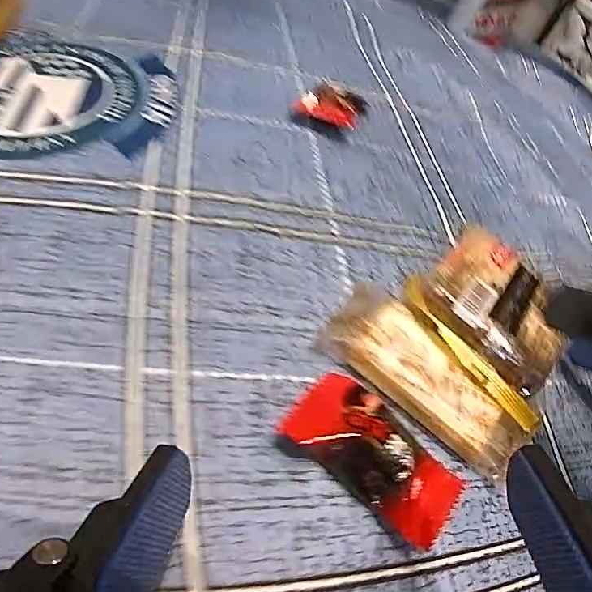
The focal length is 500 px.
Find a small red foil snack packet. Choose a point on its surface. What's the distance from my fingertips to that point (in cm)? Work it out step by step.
Where the fingertips would meet: at (345, 453), depth ≈ 13.1 cm
Small red foil snack packet: at (340, 423), depth ≈ 15.4 cm
Forward = object depth - fingertip depth = 15.4 - 13.1 = 2.3 cm
Right of the fingertips ≈ -0.2 cm
Down from the fingertips ≈ -0.3 cm
Straight-line distance = sqrt(forward^2 + right^2 + down^2) = sqrt(2.3^2 + (-0.2)^2 + (-0.3)^2) = 2.3 cm
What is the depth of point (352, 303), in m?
0.202
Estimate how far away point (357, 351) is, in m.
0.178
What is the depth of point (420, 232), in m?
0.251
